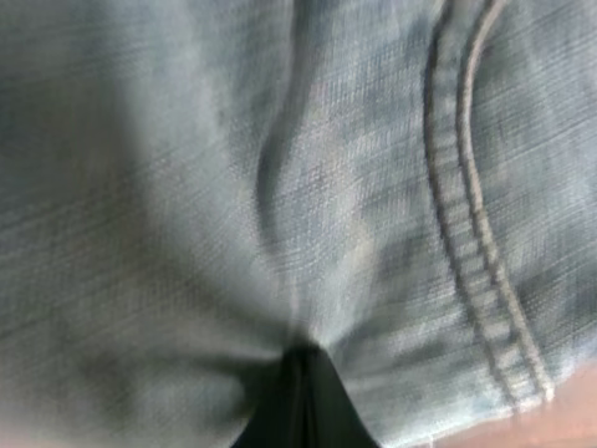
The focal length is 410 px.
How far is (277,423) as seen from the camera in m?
0.06

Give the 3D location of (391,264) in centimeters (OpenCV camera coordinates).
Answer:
(2.3, 1.0, 10.2)

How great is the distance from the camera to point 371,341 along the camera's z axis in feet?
0.35

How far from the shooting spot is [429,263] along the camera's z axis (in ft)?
0.34

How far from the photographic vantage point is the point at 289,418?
0.06 meters

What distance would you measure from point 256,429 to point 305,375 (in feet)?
0.06

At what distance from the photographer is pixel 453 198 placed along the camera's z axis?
100mm

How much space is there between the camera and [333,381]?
74mm

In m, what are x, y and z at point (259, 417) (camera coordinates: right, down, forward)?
(-0.006, 0.030, 0.063)

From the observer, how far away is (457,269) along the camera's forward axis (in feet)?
0.34

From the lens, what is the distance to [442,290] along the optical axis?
0.10m

